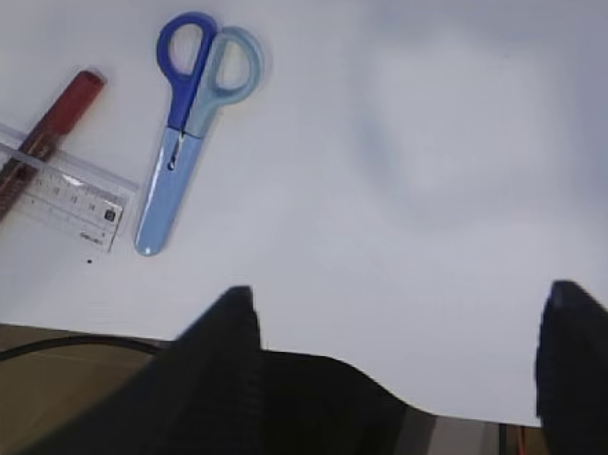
Input: You're trying to reach the blue scissors located at <186, 125>. Move left or right?
A. left B. right
Output: A.
Input: Along the approach axis only, how far from the fingertips to the blue scissors located at <186, 125>?
A. 3 cm B. 20 cm C. 11 cm D. 6 cm
Output: B.
